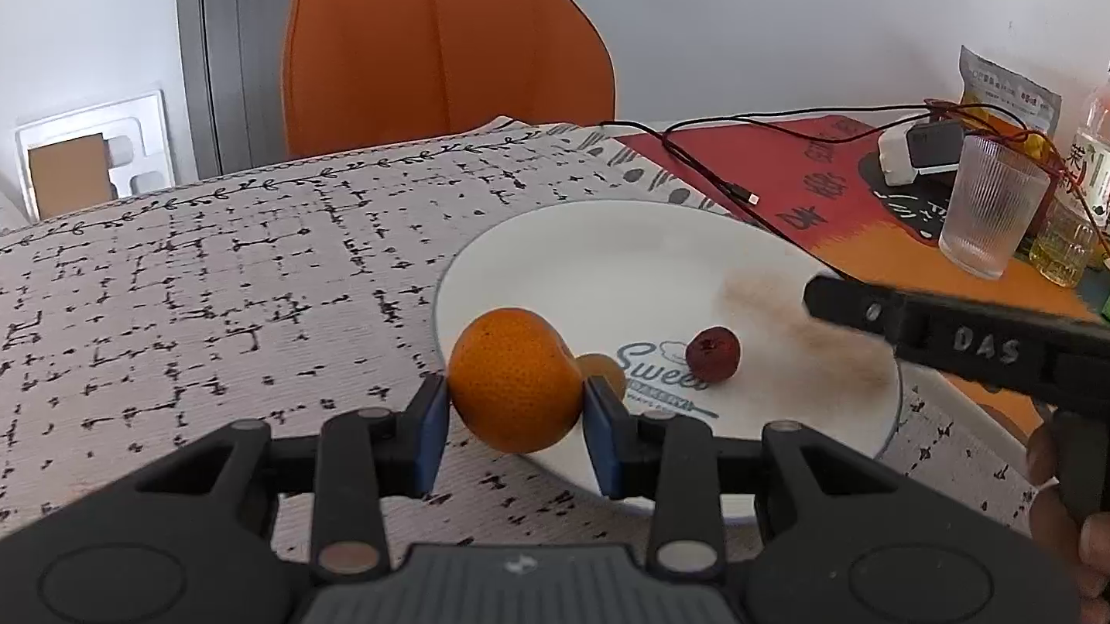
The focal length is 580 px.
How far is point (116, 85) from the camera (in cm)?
121.7
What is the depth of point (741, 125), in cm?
61.0
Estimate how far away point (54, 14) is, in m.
1.03
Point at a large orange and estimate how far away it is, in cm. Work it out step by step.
Location: (514, 379)
Endpoints: (473, 321), (554, 442)
Size in the image = √((554 − 473)² + (442 − 321)²) = 146 px
Real size ≈ 3.7 cm
Depth = focal length × real size ÷ size in the image = 580 × 3.7 ÷ 146 = 14.7 cm
